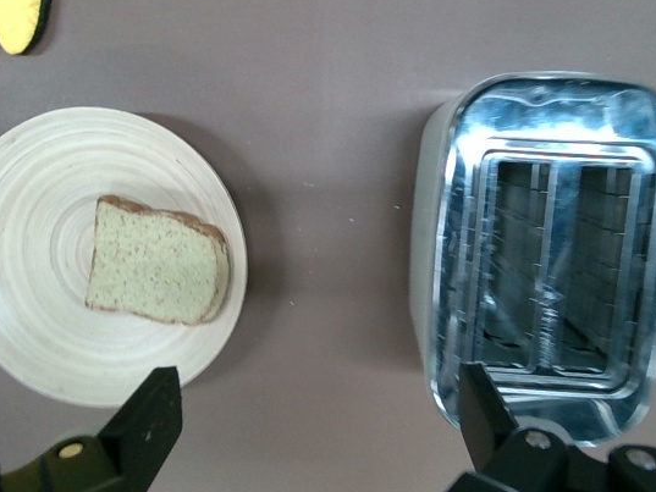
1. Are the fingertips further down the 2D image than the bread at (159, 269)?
Yes.
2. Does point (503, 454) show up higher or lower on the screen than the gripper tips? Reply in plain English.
In the picture, point (503, 454) appears lower than the gripper tips.
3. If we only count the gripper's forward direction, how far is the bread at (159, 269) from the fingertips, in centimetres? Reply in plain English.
Looking down the gripper's axis, the fingertips are behind the bread at (159, 269) by 30.2 cm.
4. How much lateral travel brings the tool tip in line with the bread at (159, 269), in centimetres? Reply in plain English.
Taken left-right from the claw, the bread at (159, 269) is located 17.6 cm to the left.
